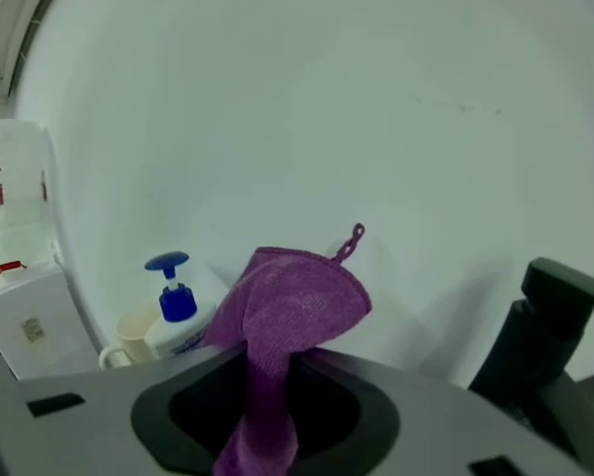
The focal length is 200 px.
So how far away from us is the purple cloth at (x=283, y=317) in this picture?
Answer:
The purple cloth at (x=283, y=317) sits about 9.6 centimeters away.
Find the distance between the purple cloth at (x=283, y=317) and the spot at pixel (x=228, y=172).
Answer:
Close to 13.0 centimeters.
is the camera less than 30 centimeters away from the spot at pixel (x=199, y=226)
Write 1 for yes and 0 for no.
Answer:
1
